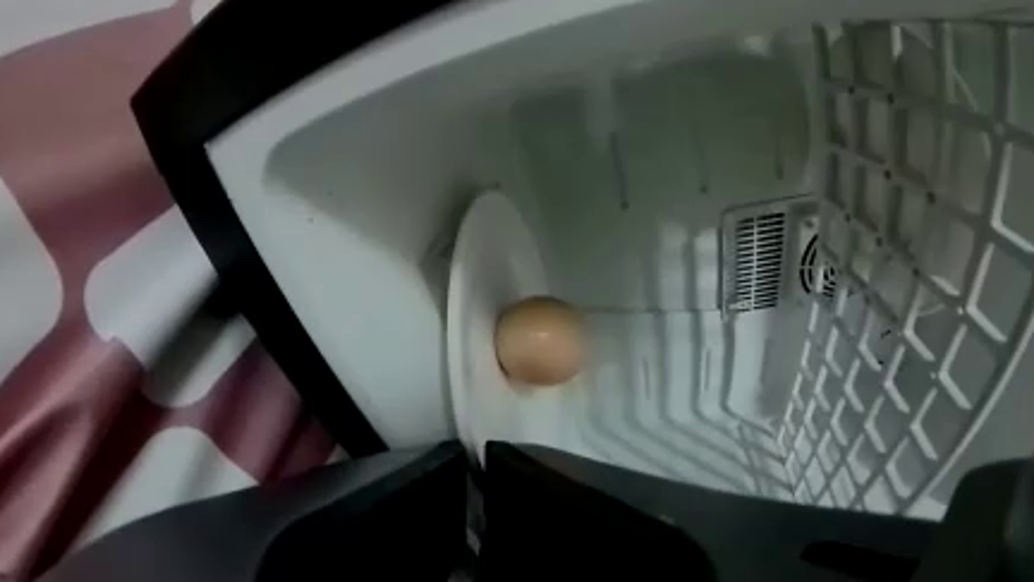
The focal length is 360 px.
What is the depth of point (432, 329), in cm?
12.5
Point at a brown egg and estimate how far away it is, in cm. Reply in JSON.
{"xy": [537, 336], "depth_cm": 13.6}
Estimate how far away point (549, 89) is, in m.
0.223
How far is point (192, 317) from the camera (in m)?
0.093
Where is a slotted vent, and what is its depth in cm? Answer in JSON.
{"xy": [755, 274], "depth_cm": 25.2}
